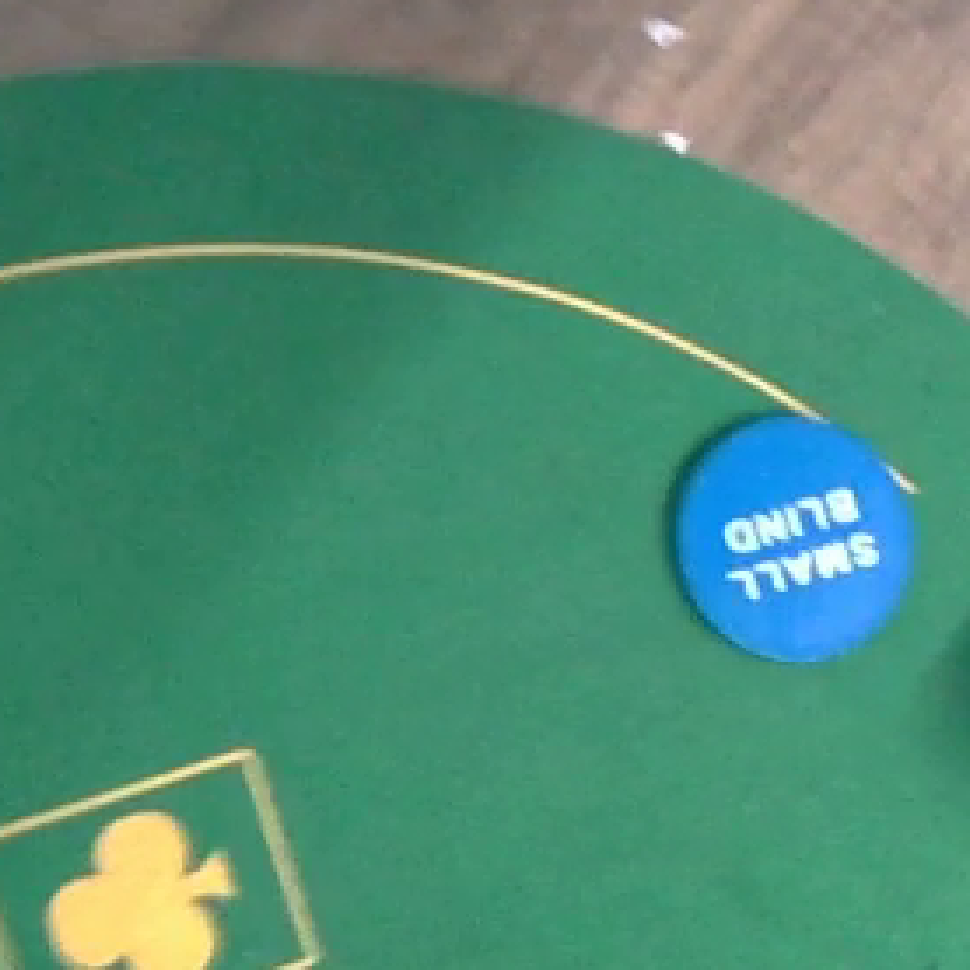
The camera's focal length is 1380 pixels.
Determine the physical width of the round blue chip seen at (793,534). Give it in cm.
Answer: 4.9
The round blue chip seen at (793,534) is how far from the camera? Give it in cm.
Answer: 27.3
